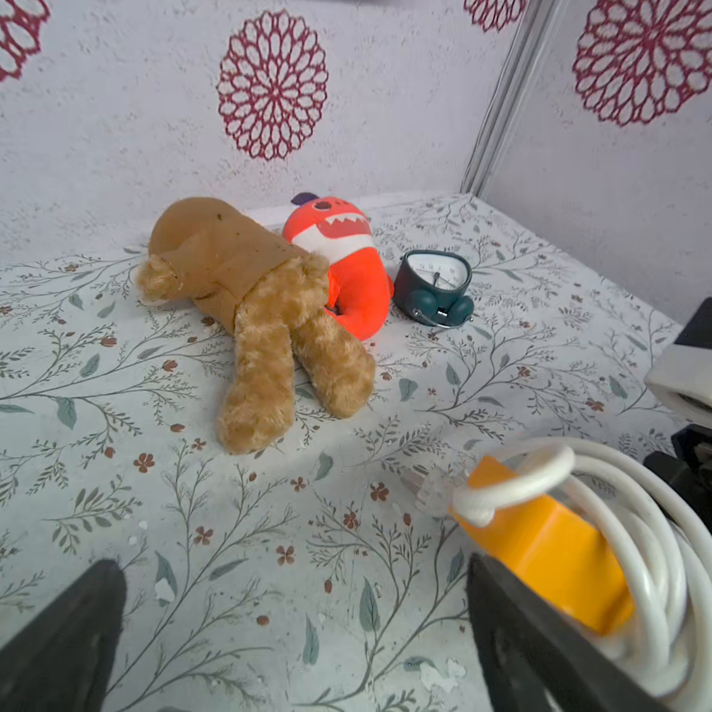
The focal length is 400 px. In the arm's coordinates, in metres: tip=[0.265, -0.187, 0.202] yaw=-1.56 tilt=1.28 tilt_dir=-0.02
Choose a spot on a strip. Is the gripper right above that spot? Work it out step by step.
Strip: at (548, 549)
Going straight down, the gripper lands at: (267, 708)
Gap right in the image: about 0.098 m
Gap up in the image: about 0.027 m
Image right, in the arm's axes = (cos(yaw), sin(yaw)) = (cos(-1.56), sin(-1.56)) = (0.011, -1.000)
Image up, in the arm's axes = (-sin(yaw), cos(yaw)) = (1.000, 0.011)
Move = gap right * image right + gap up * image up = 0.098 * (0.011, -1.000) + 0.027 * (1.000, 0.011) = (0.028, -0.098) m
New position = tip + move = (0.265, -0.187) + (0.028, -0.098) = (0.293, -0.285) m
Length of the move = sqrt(0.028^2 + (-0.098)^2) = 0.102 m
Lined up (within 0.02 m)? 0.102 >= 0.02, so no
